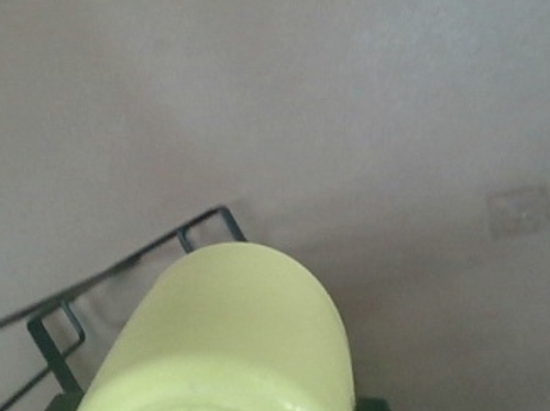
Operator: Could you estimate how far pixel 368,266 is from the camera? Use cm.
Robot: About 33.6 cm from the camera.
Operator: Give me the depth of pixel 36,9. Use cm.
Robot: Looks like 35.3 cm.
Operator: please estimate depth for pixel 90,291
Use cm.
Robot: That's 36.3 cm.
